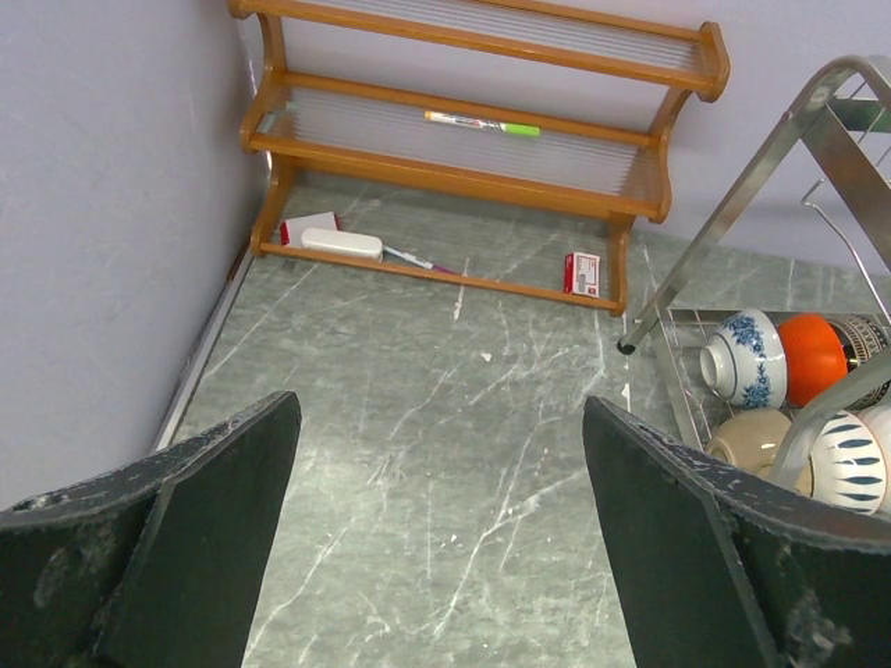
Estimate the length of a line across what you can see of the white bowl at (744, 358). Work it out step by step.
Real size ≈ 8.5 cm
Edge pixels: (700, 358), (784, 358)
Size in pixels = 784 - 700 = 84 px
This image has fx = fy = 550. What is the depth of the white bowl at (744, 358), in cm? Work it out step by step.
Depth = focal length · real size / size in pixels = 550 · 8.5 / 84 = 55.7 cm
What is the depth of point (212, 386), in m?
0.62
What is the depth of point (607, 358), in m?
0.70
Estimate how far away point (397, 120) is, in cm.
70.1
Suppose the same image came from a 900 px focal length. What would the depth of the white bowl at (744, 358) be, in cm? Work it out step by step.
Depth = focal length · real size / size in pixels = 900 · 8.5 / 84 = 91.1 cm
